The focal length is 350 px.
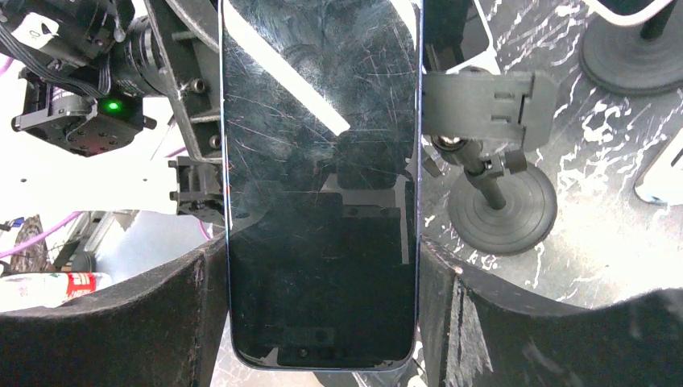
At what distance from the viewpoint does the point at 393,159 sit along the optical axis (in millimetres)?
119

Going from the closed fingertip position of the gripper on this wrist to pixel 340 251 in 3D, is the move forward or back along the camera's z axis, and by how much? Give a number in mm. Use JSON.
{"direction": "back", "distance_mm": 25}

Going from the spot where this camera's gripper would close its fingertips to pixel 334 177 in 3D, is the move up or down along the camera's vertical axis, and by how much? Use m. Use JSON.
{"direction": "up", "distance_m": 0.024}

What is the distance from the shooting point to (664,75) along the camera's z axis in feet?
1.073

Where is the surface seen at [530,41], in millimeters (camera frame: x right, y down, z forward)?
(222, -184, 409)

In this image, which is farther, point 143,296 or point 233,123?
point 233,123

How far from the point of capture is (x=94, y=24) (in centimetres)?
19.7

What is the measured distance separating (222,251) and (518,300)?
0.094 metres

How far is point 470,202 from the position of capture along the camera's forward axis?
0.408 meters

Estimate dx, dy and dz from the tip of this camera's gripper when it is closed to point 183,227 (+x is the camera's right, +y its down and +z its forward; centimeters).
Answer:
(-30.5, 4.3, 53.6)

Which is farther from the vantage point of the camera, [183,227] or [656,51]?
[183,227]

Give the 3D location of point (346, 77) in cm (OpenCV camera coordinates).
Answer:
(0.2, -3.9, 11.5)

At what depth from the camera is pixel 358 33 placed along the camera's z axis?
112 mm

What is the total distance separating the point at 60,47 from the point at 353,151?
19.5 centimetres

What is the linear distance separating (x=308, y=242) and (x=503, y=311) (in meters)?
0.074

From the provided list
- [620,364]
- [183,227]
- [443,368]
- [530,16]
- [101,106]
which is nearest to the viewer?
[620,364]

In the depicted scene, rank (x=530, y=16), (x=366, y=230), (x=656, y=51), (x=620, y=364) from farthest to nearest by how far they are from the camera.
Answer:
(x=530, y=16)
(x=656, y=51)
(x=366, y=230)
(x=620, y=364)

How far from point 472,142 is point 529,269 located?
0.216m

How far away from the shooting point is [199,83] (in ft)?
0.566

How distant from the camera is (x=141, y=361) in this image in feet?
0.240

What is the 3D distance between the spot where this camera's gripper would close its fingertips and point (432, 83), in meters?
0.082

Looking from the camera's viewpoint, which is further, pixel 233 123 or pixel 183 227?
pixel 183 227

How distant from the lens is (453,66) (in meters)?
0.377

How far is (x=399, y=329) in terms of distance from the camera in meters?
0.126

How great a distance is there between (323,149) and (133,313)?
0.238 feet

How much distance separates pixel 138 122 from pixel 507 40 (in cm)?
41.4

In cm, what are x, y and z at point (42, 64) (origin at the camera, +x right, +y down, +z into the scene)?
(-18.6, -8.2, 21.5)
